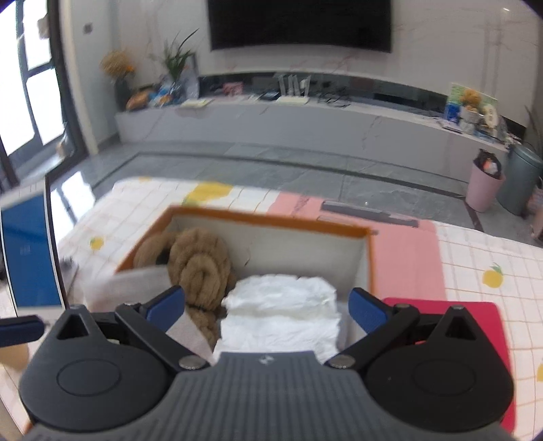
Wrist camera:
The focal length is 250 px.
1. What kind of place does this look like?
It looks like an indoor living space with a shiny tiled floor and a large dark screen on the far wall.
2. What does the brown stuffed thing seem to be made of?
It seems to be made of soft, fuzzy plush fabric.
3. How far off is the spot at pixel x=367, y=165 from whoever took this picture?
139 centimetres
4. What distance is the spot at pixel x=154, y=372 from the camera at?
5 centimetres
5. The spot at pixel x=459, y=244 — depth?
34 centimetres
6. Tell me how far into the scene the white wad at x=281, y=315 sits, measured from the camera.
22 centimetres
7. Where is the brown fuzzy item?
Inside the open box
